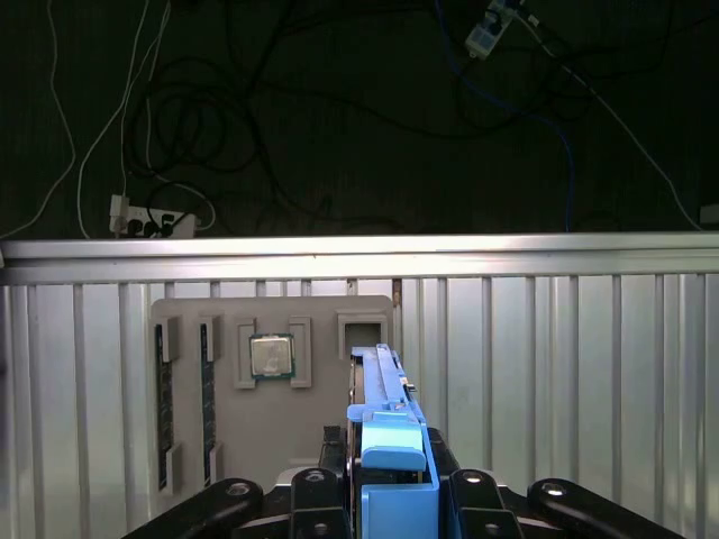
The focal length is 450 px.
Q1. Given point x=547, y=332 and point x=319, y=109, return the one farther from the camera.
A1. point x=319, y=109

Q2. How do point x=594, y=518 and point x=46, y=355 compare, which is closer to the camera?
A2. point x=594, y=518

Q3. Point x=582, y=380 or point x=685, y=180: which one is farther away from the camera?
A3. point x=685, y=180

